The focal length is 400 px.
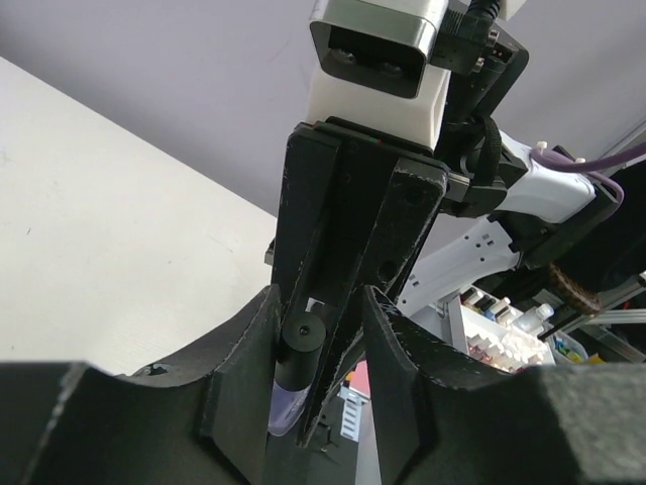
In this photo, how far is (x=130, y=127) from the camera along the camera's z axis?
75.2cm

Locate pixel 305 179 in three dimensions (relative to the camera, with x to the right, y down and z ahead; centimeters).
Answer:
(-0.8, -2.9, 16.6)

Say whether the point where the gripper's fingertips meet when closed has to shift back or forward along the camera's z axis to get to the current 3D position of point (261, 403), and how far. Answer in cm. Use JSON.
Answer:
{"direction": "back", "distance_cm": 4.1}

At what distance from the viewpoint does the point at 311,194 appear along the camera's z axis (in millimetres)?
168

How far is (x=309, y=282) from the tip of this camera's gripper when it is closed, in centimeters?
3.2

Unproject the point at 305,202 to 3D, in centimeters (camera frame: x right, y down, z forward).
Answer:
(-0.8, -2.0, 16.9)

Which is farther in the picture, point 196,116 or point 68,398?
point 196,116

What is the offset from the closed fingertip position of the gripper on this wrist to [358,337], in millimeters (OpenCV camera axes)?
(16, 21, 22)

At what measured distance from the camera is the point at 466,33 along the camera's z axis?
130 millimetres

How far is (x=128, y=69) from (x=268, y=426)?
731 mm

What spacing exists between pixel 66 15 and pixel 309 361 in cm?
79.1

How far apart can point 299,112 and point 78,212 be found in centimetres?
38.0

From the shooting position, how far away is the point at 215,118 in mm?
718

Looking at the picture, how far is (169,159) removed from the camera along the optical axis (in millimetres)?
712

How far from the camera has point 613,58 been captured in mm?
567

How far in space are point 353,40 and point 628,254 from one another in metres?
1.887

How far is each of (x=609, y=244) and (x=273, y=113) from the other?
5.221 ft

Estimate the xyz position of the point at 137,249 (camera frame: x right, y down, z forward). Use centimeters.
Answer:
(-26.7, 0.0, 56.2)

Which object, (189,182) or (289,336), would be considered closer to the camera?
(289,336)

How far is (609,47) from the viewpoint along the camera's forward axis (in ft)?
1.839

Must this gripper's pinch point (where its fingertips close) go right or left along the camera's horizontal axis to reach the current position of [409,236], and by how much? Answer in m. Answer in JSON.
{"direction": "right", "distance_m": 0.036}

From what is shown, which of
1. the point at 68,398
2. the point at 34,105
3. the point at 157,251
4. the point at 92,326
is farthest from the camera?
the point at 34,105

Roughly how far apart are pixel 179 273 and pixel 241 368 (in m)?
0.527

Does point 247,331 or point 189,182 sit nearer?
point 247,331

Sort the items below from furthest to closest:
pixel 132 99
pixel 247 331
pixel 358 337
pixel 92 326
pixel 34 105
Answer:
pixel 132 99
pixel 34 105
pixel 92 326
pixel 358 337
pixel 247 331

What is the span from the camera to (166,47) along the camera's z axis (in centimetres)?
65.6

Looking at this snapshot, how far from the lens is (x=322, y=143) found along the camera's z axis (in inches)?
6.35
